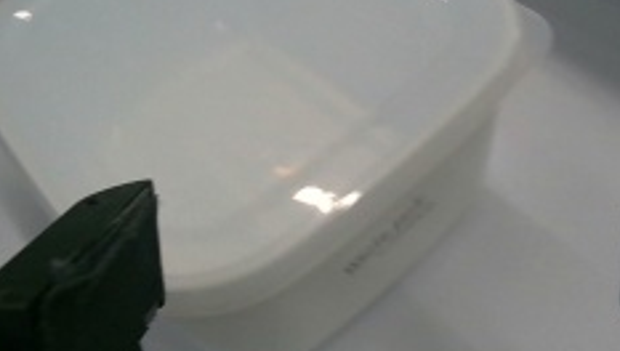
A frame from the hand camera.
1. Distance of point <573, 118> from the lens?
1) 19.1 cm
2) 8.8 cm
1
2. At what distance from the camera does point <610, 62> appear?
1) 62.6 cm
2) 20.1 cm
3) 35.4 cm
2
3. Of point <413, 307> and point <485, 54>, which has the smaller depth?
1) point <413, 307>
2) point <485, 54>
2
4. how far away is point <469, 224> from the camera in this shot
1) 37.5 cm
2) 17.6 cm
2
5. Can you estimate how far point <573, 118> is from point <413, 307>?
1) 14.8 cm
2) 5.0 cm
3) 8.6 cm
3
